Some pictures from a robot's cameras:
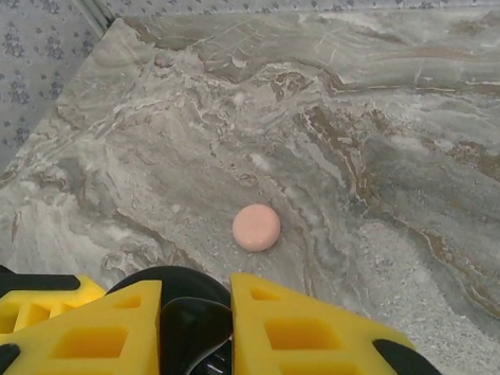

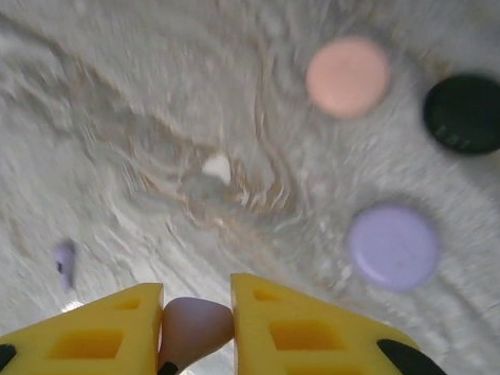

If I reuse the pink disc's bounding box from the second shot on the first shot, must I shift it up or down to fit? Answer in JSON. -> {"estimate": "down"}
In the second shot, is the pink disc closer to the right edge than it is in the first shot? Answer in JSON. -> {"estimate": "yes"}
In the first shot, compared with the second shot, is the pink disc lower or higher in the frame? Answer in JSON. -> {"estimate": "lower"}
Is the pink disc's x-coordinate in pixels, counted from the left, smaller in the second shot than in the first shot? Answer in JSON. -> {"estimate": "no"}
